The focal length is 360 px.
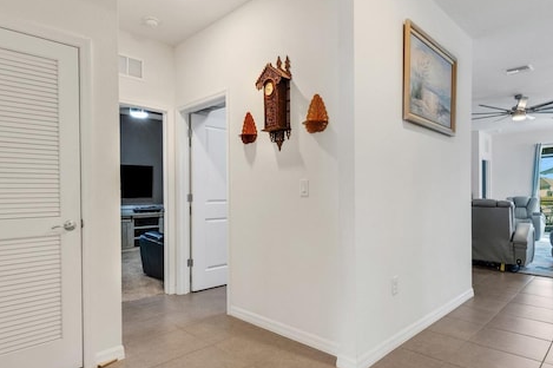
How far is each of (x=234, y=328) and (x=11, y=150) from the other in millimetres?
1966

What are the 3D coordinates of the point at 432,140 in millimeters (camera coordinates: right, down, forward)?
(1299, -355, 3004)

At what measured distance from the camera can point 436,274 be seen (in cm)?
303

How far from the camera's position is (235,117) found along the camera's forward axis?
3.22 m

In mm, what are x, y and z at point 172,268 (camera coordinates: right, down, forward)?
(-1122, 918, 3889)

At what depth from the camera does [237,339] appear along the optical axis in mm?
2676

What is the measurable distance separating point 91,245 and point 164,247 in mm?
1736

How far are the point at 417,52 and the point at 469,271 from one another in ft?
7.50

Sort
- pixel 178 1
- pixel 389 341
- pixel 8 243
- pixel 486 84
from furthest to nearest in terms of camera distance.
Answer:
pixel 486 84
pixel 178 1
pixel 389 341
pixel 8 243

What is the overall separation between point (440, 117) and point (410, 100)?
1.83 feet

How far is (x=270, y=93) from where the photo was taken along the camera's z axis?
9.14ft

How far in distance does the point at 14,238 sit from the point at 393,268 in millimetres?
2346

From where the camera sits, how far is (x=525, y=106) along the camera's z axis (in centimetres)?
603

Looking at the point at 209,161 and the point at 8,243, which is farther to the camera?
the point at 209,161

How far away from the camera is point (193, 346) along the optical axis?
255cm

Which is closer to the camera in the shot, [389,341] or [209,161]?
[389,341]

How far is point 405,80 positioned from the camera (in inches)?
103

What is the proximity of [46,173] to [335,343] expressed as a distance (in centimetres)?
211

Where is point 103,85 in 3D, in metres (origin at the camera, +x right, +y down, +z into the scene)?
(-1.10, -0.62, 2.33)

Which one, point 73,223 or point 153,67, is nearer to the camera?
point 73,223

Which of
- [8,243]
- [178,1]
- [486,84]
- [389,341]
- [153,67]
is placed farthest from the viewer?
[486,84]

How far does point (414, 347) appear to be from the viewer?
8.16ft

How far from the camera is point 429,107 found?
2.91 m
